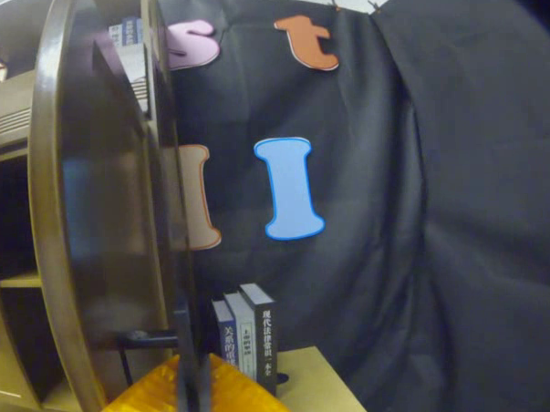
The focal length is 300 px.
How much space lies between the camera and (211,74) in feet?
2.603

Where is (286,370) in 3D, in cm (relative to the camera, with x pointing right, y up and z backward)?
(5.9, -47.6, -65.1)

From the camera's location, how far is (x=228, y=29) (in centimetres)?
82.0

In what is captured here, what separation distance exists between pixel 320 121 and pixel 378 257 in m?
0.477

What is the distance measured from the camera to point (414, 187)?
0.845 meters

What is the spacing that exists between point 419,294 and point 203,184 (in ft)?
2.572

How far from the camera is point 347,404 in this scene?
473mm

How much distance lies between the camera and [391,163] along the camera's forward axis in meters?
0.845

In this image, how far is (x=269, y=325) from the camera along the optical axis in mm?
500

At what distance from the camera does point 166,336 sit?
103 mm

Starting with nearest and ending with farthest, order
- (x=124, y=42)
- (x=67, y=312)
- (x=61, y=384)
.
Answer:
(x=67, y=312)
(x=61, y=384)
(x=124, y=42)

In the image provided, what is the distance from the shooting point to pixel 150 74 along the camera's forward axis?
0.358 m

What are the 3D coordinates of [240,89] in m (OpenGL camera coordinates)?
(-0.082, 0.394, -0.807)

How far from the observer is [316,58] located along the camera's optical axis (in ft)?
2.848

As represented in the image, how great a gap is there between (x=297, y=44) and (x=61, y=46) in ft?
3.221

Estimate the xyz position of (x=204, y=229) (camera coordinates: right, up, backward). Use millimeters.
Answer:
(-184, -69, -748)

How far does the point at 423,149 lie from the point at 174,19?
946 millimetres

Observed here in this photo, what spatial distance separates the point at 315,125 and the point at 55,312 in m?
0.857

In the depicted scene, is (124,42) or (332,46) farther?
(332,46)

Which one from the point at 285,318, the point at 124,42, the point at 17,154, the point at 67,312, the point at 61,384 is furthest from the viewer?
the point at 285,318

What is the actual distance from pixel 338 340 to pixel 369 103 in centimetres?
83.4

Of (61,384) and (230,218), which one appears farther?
(230,218)
